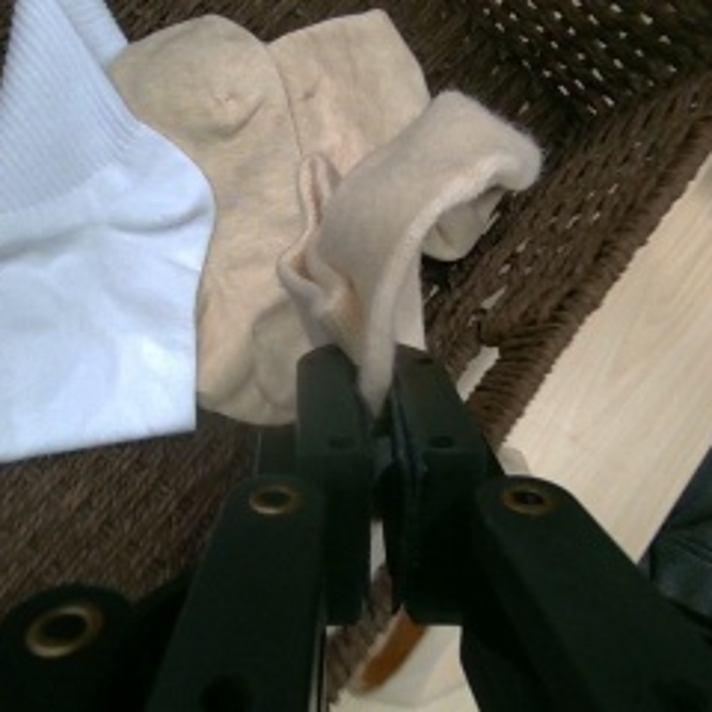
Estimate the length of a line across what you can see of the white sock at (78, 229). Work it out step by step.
True size ≈ 15.5 cm
Edges: (59, 448), (95, 52)
Apparent size = √((95 - 59)² + (448 - 52)²) = 398 px
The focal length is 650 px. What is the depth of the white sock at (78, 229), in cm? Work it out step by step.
Distance = focal length · true size / apparent size = 650 · 15.5 / 398 = 25.3 cm
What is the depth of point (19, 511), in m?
0.25
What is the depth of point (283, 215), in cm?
26.7
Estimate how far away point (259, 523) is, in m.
0.07
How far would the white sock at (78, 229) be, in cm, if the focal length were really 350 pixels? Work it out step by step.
Distance = focal length · true size / apparent size = 350 · 15.5 / 398 = 13.6 cm
